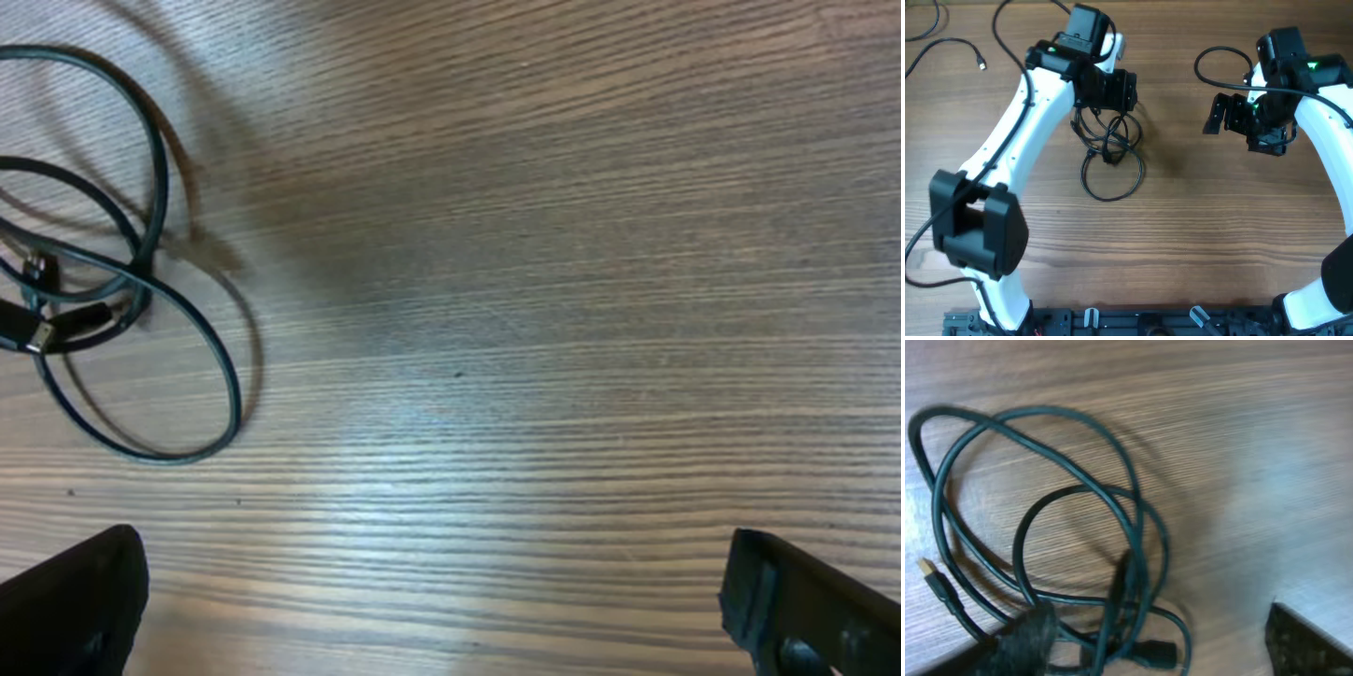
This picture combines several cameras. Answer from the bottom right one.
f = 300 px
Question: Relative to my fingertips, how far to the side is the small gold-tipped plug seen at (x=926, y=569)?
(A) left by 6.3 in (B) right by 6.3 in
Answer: A

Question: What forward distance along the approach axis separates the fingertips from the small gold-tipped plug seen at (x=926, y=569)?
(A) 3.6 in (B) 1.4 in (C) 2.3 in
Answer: A

